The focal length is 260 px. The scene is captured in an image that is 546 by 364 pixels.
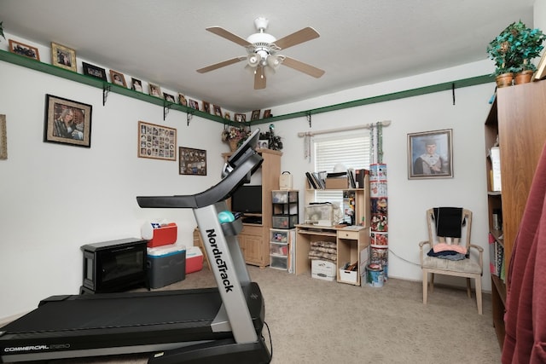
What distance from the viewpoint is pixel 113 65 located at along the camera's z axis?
3145mm

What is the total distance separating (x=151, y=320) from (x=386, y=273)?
2.83 metres

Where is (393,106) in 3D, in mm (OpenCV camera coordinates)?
(1625, -1010, 3564)

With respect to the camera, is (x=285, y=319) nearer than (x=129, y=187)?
Yes

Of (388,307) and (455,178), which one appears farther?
(455,178)

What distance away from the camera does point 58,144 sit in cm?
273

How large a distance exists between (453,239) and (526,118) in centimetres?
199

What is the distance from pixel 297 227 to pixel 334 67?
2160 millimetres

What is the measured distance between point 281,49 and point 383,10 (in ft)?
3.07

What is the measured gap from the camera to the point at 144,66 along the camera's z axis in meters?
3.19

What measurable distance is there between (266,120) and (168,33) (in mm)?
2315

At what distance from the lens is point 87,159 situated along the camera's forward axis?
2953 millimetres

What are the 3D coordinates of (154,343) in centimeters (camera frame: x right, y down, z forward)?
(-78, 108, 176)

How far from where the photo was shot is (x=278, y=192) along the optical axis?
405cm

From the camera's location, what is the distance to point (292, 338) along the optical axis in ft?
6.85

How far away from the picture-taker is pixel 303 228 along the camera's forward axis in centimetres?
379

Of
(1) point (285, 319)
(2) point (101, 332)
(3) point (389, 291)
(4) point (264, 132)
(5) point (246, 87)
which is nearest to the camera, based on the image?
(2) point (101, 332)

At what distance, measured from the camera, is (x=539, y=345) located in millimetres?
668

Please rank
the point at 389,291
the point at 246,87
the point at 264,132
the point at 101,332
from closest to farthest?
the point at 101,332, the point at 389,291, the point at 246,87, the point at 264,132

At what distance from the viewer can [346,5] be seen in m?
2.14

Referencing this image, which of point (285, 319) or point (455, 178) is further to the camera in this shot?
point (455, 178)

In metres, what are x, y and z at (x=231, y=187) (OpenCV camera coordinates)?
(-0.27, 0.04, 1.72)

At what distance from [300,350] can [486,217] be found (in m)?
2.60
